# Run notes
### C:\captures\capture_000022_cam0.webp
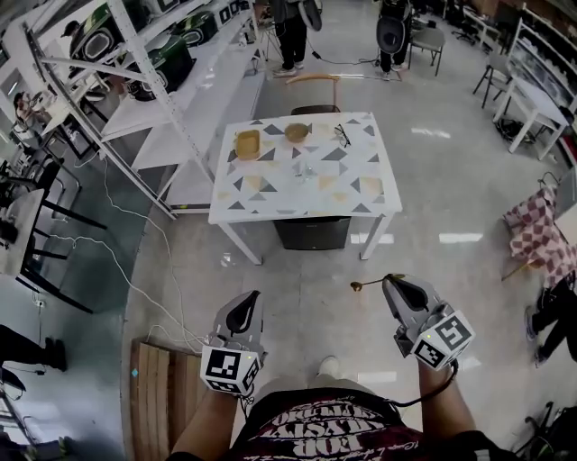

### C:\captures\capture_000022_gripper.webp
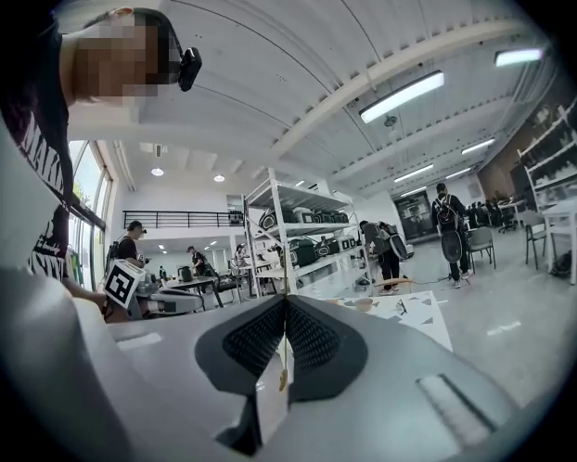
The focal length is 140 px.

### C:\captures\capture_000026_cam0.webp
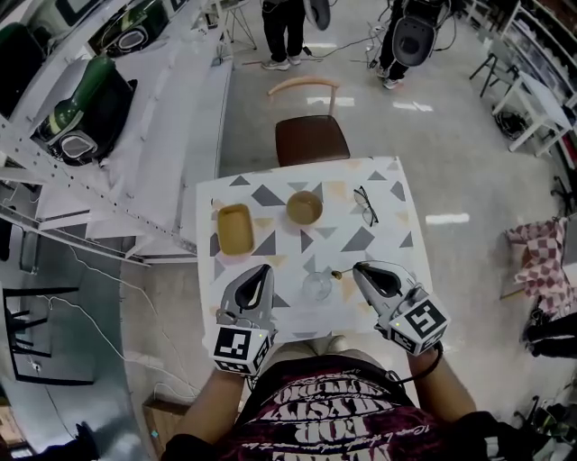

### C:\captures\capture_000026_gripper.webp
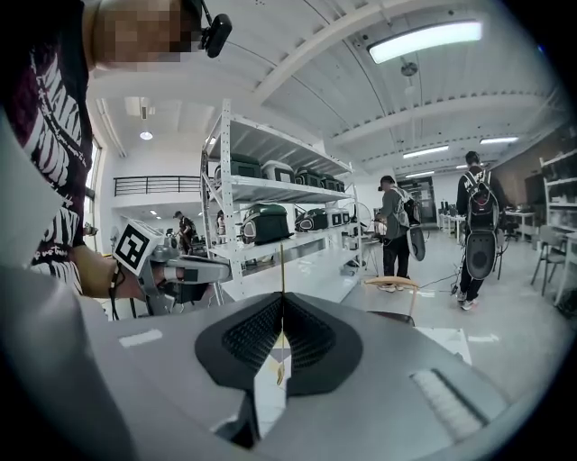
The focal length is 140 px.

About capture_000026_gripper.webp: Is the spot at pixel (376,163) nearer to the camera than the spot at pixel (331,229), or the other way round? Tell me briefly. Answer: It looks like the spot at pixel (331,229) is nearer.
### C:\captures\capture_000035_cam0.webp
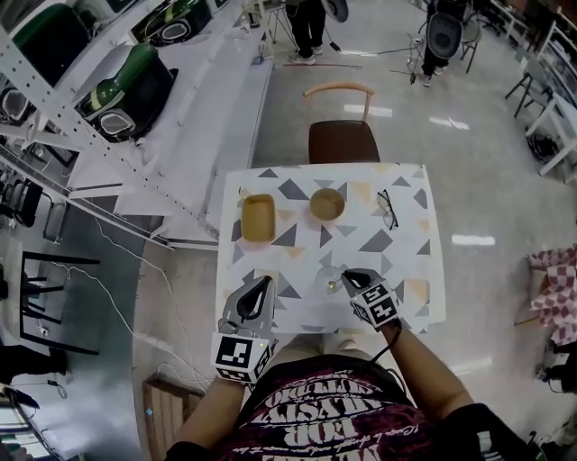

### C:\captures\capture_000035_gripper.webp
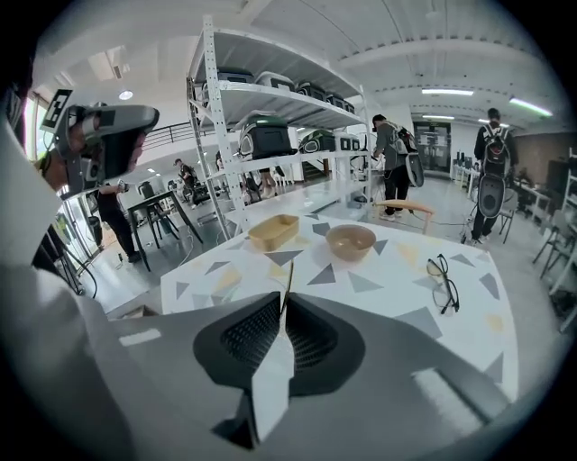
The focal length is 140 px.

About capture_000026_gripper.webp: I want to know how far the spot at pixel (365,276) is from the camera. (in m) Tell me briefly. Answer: 2.15 metres or so.
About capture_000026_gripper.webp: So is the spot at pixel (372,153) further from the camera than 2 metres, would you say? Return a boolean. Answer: true
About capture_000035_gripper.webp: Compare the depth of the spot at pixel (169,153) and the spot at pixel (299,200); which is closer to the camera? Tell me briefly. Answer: The spot at pixel (299,200) is closest.
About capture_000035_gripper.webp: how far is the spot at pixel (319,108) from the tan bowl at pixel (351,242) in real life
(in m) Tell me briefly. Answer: My estimate is 1.17 metres.
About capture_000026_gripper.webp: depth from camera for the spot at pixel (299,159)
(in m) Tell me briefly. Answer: 1.42 metres or so.
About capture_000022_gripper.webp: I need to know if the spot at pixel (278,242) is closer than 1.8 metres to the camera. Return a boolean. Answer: true
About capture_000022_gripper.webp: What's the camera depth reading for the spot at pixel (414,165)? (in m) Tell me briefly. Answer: It's 3.17 metres away.
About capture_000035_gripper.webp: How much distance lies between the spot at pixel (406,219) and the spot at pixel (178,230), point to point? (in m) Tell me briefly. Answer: Looks like 3.92 metres.
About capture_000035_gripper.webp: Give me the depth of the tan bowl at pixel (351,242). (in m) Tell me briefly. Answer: That's 0.33 metres.
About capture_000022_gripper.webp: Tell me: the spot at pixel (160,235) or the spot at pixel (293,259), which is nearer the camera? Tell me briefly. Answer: The spot at pixel (293,259) sits closer.
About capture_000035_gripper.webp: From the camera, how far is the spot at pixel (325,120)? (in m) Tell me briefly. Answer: The camera is 1.25 metres from the spot at pixel (325,120).
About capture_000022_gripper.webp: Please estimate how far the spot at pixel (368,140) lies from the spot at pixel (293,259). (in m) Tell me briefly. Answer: 2.63 metres
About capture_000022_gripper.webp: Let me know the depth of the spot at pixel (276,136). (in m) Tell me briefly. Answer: It's roughly 1.87 metres from the lens.
